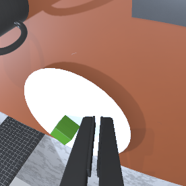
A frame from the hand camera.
**Question:** How far apart are the cube at [65, 130] and the plate at [73, 102] in real space, point to point in mm? No need to be exact. Reply in plain English.
**Answer:** Just about 62 mm.

**Question:** Can you see whether point [154, 175] or the plate at [73, 102] is farther from the camera? Reply in plain English.
**Answer:** Point [154, 175], I'd say.

**Question:** is the cube at [65, 130] nearer to camera compared to point [147, 114]
**Answer:** no

**Question:** hey which is further back, point [143, 9] or point [58, 163]
Reply in plain English.
**Answer:** Point [58, 163] lies farther out.

**Question:** Need depth of point [155, 168] from the camera. Use mm. No need to be exact. Reply in plain English.
**Answer:** Approximately 423 mm.

**Question:** What's the range from the camera to point [146, 58] in mm? No need to be exact. Reply in plain English.
**Answer:** I'd estimate 263 mm.

**Question:** Could you estimate how far point [57, 33] is from the camera in mm? No need to be exact. Reply in plain English.
**Answer:** Point [57, 33] sits about 302 mm away.

